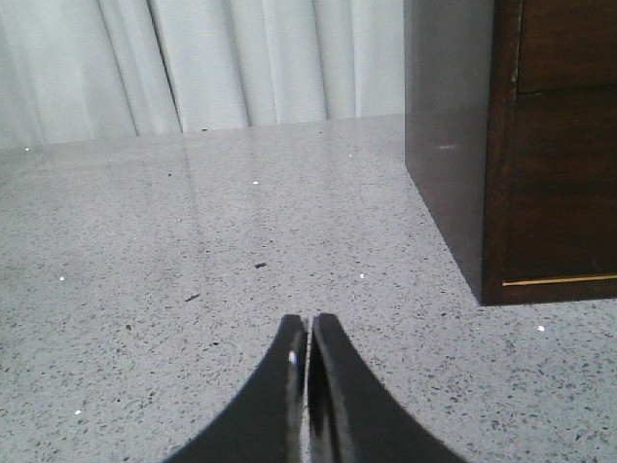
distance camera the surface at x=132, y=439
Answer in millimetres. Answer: Close to 220 millimetres.
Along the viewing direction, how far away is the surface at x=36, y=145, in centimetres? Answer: It's about 78.3 centimetres away.
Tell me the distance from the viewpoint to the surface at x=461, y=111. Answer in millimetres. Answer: The surface at x=461, y=111 sits about 269 millimetres away.
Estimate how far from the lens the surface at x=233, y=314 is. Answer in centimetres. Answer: The surface at x=233, y=314 sits about 29.6 centimetres away.
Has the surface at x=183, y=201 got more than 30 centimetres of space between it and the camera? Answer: yep
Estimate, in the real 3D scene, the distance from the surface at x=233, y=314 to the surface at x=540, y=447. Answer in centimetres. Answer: About 17.5 centimetres.
